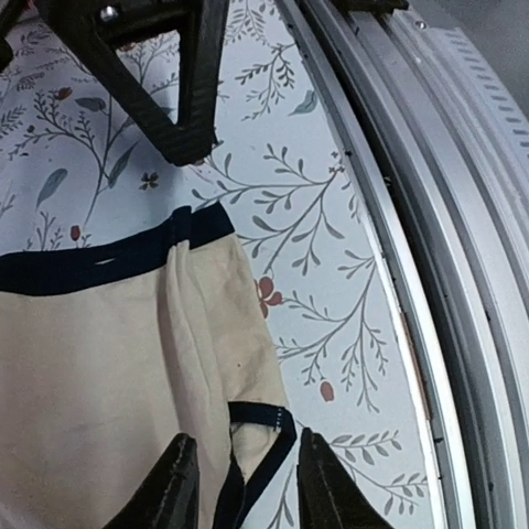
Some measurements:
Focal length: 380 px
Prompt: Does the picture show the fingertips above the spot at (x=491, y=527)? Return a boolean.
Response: True.

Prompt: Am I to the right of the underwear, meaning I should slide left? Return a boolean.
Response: true

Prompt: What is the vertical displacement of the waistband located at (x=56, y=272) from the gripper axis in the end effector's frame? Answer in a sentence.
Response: It's 0.016 metres up.

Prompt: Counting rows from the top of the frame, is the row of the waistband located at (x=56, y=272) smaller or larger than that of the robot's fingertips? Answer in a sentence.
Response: The row number is smaller for the waistband located at (x=56, y=272).

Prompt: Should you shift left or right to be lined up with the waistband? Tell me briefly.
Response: Left for the waistband.

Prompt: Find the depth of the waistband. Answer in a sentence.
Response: It's roughly 0.154 metres from the lens.

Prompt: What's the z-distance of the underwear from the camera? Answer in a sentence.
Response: Its depth is about 0.142 metres.

